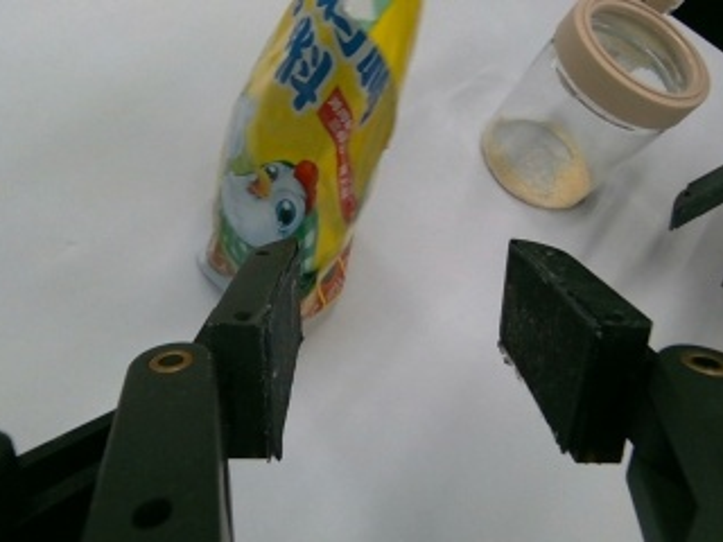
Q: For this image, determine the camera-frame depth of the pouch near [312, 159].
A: Roughly 6.2 inches.
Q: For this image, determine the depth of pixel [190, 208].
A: Roughly 9.6 inches.
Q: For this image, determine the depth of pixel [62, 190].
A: Roughly 9.0 inches.
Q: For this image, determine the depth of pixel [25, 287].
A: Roughly 8.1 inches.
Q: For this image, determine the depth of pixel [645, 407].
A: Roughly 2.9 inches.
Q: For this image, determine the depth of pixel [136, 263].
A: Roughly 8.8 inches.
